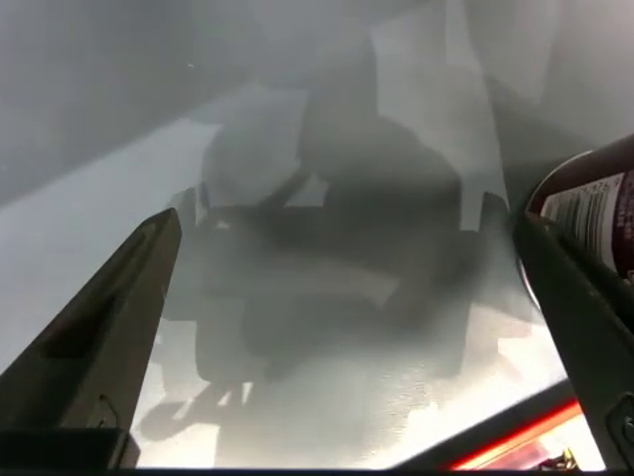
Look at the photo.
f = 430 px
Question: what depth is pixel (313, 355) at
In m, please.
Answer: 0.14 m

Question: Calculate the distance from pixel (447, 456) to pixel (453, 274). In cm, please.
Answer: 6 cm

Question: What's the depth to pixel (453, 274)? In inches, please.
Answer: 6 in

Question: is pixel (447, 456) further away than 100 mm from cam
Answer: yes

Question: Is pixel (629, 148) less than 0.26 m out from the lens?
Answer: yes

